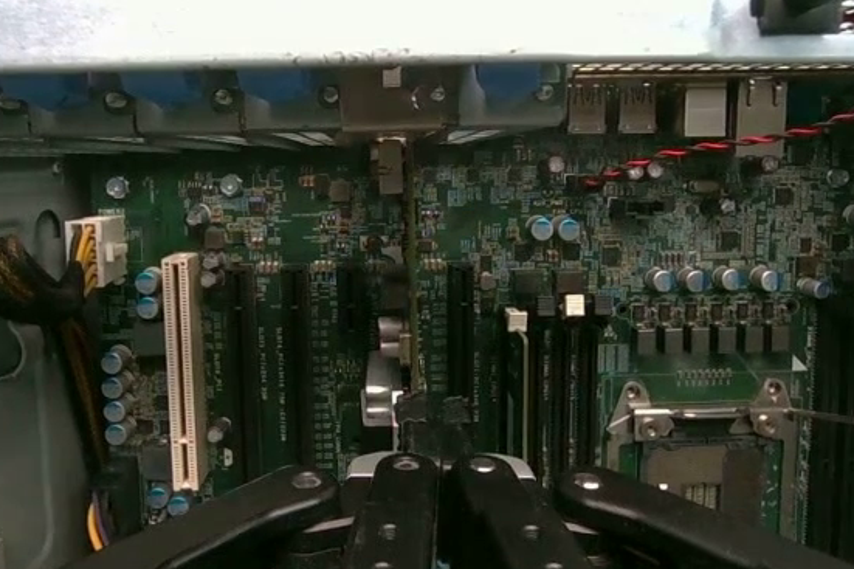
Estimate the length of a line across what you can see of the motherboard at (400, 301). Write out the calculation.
True size ≈ 27.4 cm
Endpoints: (101, 294), (817, 312)
Apparent size = √((817 − 101)² + (312 − 294)²) = 716 px
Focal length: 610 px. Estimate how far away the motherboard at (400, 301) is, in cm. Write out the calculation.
Distance = focal length × true size ÷ apparent size = 610 × 27.4 ÷ 716 = 23.3 cm
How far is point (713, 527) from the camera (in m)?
0.09
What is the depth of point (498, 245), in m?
0.23
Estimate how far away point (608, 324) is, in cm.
23.2
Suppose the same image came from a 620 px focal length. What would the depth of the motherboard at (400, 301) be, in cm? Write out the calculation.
Distance = focal length × true size ÷ apparent size = 620 × 27.4 ÷ 716 = 23.7 cm
